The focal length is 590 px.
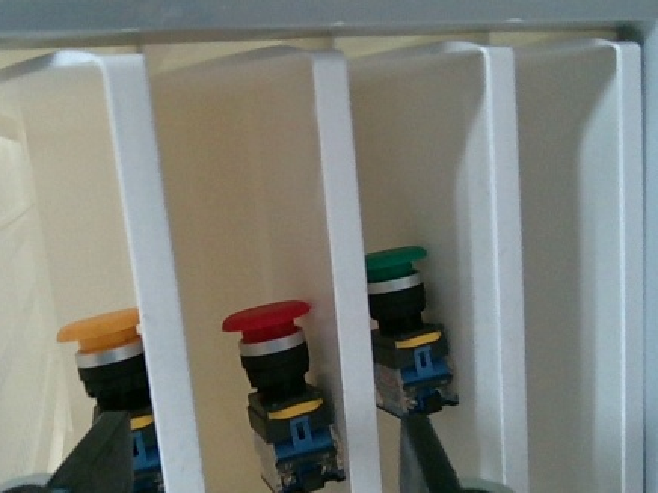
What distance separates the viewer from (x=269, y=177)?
0.800 feet

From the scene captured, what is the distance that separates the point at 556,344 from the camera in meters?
0.30

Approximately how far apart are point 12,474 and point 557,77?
0.28 metres

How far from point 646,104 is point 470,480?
18.2 cm

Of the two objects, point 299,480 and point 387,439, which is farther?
point 387,439

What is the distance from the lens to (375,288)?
28.3 cm

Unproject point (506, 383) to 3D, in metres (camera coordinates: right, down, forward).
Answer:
(0.072, 0.056, 0.241)

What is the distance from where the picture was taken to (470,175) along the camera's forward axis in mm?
243

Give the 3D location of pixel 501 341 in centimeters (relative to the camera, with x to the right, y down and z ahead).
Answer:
(6.9, 3.8, 23.9)

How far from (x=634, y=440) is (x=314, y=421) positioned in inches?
5.81

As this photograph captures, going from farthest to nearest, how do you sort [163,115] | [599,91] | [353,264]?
[599,91] → [163,115] → [353,264]

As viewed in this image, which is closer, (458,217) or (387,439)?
(458,217)

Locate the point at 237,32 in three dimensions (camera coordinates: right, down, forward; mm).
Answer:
(-28, -65, 175)

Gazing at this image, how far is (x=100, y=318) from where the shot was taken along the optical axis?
216 millimetres

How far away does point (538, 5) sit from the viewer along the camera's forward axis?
21.3 centimetres

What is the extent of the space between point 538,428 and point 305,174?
0.630 ft

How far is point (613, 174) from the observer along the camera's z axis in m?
0.26

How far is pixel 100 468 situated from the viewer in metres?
0.13

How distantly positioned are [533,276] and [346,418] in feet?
0.43

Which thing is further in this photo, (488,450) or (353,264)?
(488,450)

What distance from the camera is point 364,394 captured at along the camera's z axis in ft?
0.71

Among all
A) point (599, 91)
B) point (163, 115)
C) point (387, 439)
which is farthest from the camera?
point (387, 439)

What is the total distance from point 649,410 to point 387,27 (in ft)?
0.67
